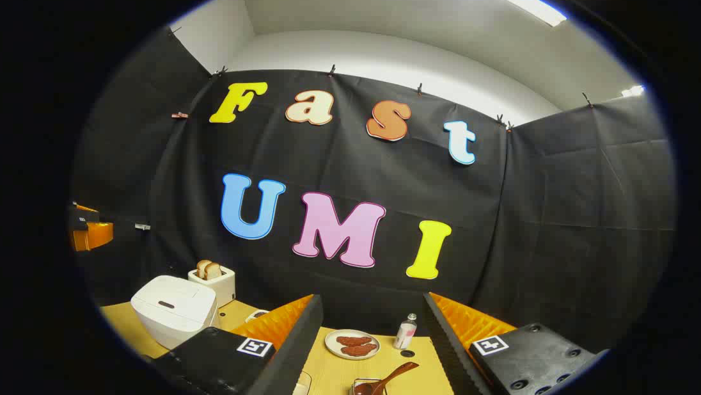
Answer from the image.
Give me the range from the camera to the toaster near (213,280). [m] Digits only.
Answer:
0.584
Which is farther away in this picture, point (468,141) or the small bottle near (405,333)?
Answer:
point (468,141)
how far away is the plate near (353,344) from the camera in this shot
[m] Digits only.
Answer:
0.549
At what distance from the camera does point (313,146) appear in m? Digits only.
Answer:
0.880
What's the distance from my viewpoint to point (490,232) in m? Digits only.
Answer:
0.823
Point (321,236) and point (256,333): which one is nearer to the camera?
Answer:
point (256,333)
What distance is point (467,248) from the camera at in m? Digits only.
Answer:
0.813
